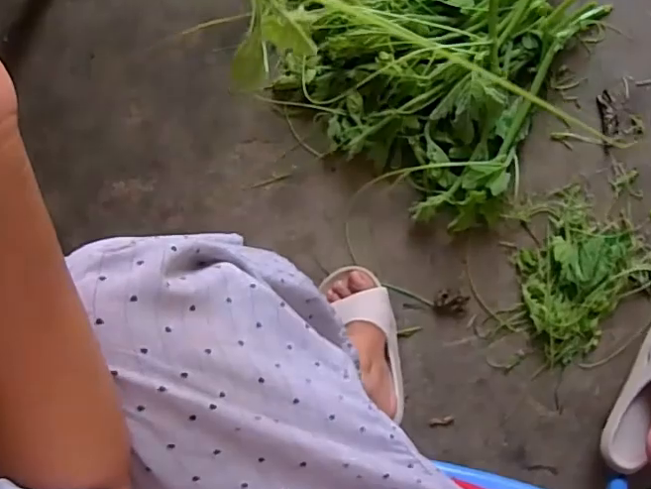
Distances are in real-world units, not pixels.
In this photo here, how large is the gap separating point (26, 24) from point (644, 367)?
115.0 cm

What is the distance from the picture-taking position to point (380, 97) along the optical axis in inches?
30.83

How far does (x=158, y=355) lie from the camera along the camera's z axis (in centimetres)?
35.2

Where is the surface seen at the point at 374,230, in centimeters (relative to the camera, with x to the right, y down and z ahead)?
(6.7, -1.9, 82.7)

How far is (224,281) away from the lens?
1.347 ft

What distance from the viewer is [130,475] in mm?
344

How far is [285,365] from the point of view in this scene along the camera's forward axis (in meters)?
0.413

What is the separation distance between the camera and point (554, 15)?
73.4 cm

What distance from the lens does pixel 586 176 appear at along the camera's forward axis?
0.772m

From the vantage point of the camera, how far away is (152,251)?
0.374 metres

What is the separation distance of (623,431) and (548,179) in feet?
1.154

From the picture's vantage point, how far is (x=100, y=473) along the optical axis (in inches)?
12.19

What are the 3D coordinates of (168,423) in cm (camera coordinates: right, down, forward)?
(-9.6, 10.8, 35.2)

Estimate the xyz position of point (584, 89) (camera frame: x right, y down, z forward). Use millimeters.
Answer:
(350, -210, 758)

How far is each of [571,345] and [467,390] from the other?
152 millimetres
